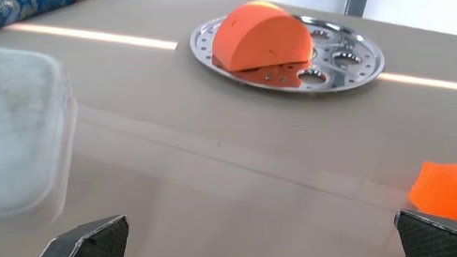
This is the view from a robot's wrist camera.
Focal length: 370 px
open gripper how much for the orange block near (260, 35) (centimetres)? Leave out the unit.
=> 5.9
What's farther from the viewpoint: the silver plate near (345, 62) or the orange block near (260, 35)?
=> silver plate
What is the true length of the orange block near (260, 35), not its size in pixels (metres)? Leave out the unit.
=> 0.089
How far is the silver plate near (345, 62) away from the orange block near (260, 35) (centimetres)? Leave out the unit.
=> 11.3
